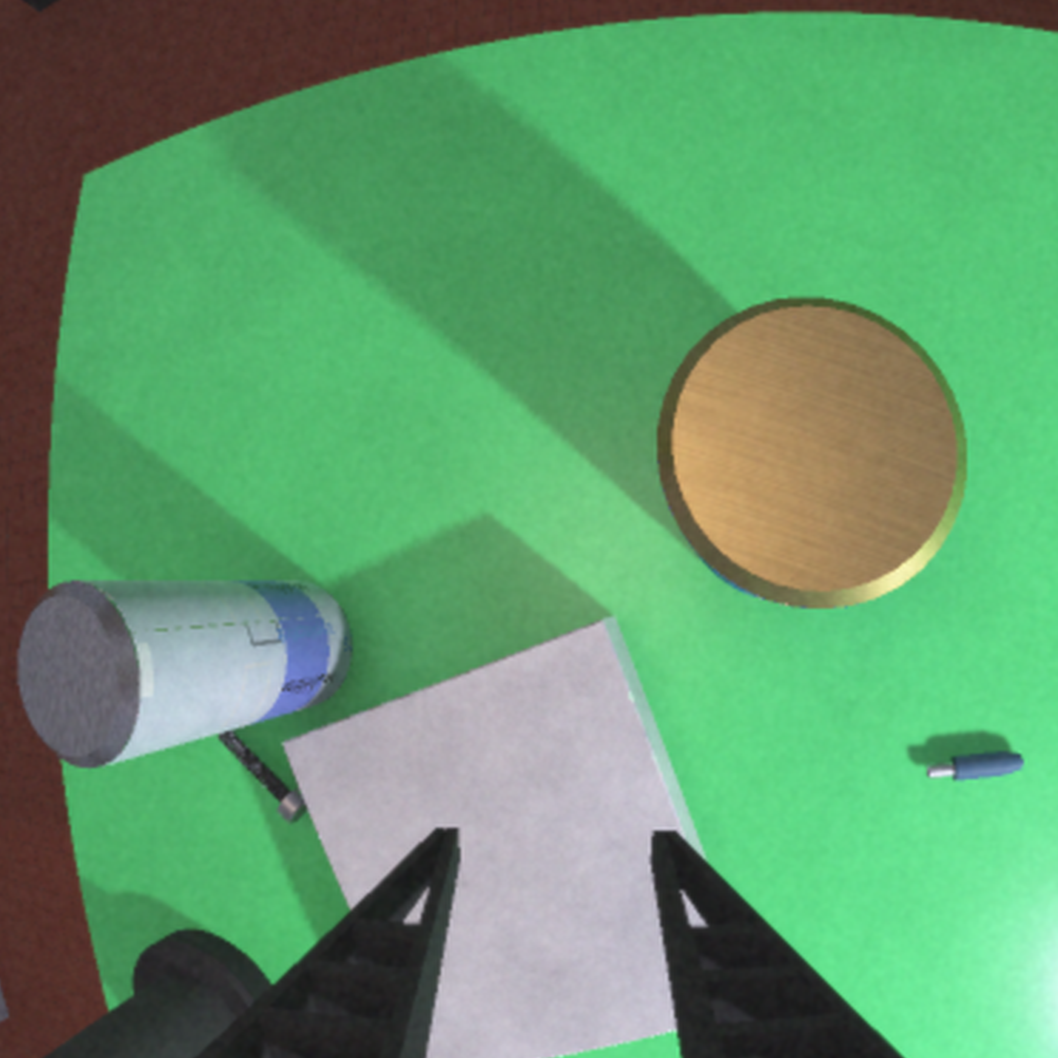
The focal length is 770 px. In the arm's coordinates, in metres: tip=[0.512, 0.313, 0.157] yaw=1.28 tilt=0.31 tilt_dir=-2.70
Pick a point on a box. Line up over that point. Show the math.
Box: pixel (533, 843)
Spot straight below the gripper: (659, 685)
Offset right in the image ≈ -0.040 m
Offset up in the image ≈ -0.055 m
Image right, in the arm's axes = (cos(yaw), sin(yaw)) = (cos(1.28), sin(1.28)) = (0.287, 0.958)
Image up, in the arm's axes = (-sin(yaw), cos(yaw)) = (-0.958, 0.287)
Move = offset right * image right + offset up * image up = -0.040 * (0.287, 0.958) + (-0.055) * (-0.958, 0.287) = (0.041, -0.054) m
Target = tip + move = (0.512, 0.313) + (0.041, -0.054) = (0.553, 0.259) m
Distance to move = sqrt(0.041^2 + (-0.054)^2) = 0.068 m
Lined up already (within 0.02 m)? 0.068 >= 0.02, so no
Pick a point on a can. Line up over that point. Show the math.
Can: pixel (811, 453)
Spot straight below the gripper: (659, 685)
Offset right in the image ≈ 0.042 m
Offset up in the image ≈ 0.067 m
Image right, in the arm's axes = (cos(yaw), sin(yaw)) = (cos(1.28), sin(1.28)) = (0.287, 0.958)
Image up, in the arm's axes = (-sin(yaw), cos(yaw)) = (-0.958, 0.287)
Move = offset right * image right + offset up * image up = 0.042 * (0.287, 0.958) + 0.067 * (-0.958, 0.287) = (-0.052, 0.059) m
Target = tip + move = (0.512, 0.313) + (-0.052, 0.059) = (0.460, 0.372) m
Distance to move = sqrt((-0.052)^2 + 0.059^2) = 0.079 m
Lined up already (within 0.02 m)? 0.079 >= 0.02, so no
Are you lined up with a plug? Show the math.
Plug: pixel (976, 766)
Spot straight below the gripper: (659, 685)
Offset right in the image ≈ 0.121 m
Offset up in the image ≈ -0.027 m
Image right, in the arm's axes = (cos(yaw), sin(yaw)) = (cos(1.28), sin(1.28)) = (0.287, 0.958)
Image up, in the arm's axes = (-sin(yaw), cos(yaw)) = (-0.958, 0.287)
Move = offset right * image right + offset up * image up = 0.121 * (0.287, 0.958) + (-0.027) * (-0.958, 0.287) = (0.061, 0.108) m
Target = tip + move = (0.512, 0.313) + (0.061, 0.108) = (0.573, 0.421) m
Distance to move = sqrt(0.061^2 + 0.108^2) = 0.124 m
Lined up (within 0.02 m)? 0.124 >= 0.02, so no
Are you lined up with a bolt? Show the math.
Bolt: pixel (265, 777)
Spot straight below the gripper: (659, 685)
Offset right in the image ≈ -0.164 m
Offset up in the image ≈ -0.047 m
Image right, in the arm's axes = (cos(yaw), sin(yaw)) = (cos(1.28), sin(1.28)) = (0.287, 0.958)
Image up, in the arm's axes = (-sin(yaw), cos(yaw)) = (-0.958, 0.287)
Move = offset right * image right + offset up * image up = -0.164 * (0.287, 0.958) + (-0.047) * (-0.958, 0.287) = (-0.002, -0.171) m
Target = tip + move = (0.512, 0.313) + (-0.002, -0.171) = (0.510, 0.142) m
Distance to move = sqrt((-0.002)^2 + (-0.171)^2) = 0.171 m
Lined up (within 0.02 m)? 0.171 >= 0.02, so no
